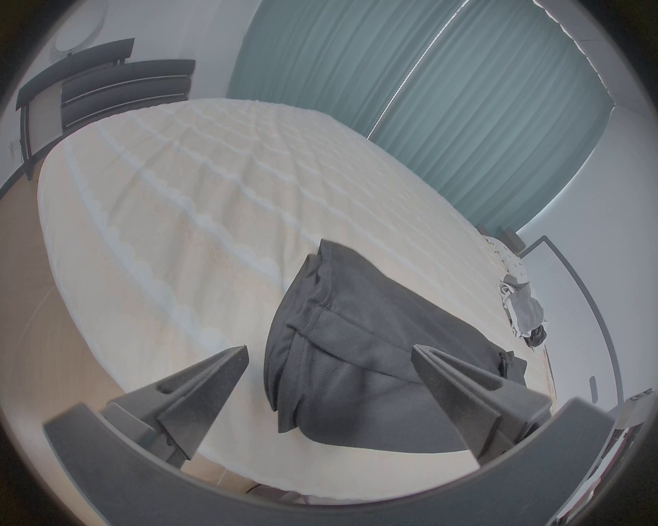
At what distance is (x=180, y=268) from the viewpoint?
0.387ft

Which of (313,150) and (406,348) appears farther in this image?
(313,150)

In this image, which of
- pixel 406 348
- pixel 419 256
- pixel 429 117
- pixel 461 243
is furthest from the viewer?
pixel 429 117

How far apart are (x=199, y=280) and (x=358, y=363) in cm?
14.3

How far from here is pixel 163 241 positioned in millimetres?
120

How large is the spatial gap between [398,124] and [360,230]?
1493 millimetres

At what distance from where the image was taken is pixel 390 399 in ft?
0.415

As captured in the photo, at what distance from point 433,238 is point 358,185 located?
23.7 cm

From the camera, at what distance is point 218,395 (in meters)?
0.060

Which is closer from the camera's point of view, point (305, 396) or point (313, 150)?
point (305, 396)

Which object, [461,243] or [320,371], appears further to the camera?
[461,243]

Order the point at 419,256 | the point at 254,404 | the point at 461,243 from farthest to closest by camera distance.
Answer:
1. the point at 461,243
2. the point at 419,256
3. the point at 254,404

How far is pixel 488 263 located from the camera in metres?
0.684

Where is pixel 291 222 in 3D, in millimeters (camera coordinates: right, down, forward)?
(-44, -49, 213)

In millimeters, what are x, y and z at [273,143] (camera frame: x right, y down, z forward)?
(-115, -254, 326)

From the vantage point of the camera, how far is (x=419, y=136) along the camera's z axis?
1163 millimetres

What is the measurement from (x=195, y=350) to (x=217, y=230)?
0.357ft

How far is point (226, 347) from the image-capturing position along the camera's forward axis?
0.108 m

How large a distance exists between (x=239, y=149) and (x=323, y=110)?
60.67 inches

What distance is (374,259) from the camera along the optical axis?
0.246 meters

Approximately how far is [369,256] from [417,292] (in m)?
0.094

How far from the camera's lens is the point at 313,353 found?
0.119 metres

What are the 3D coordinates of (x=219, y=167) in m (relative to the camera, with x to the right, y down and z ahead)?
(-0.151, -0.133, 0.206)
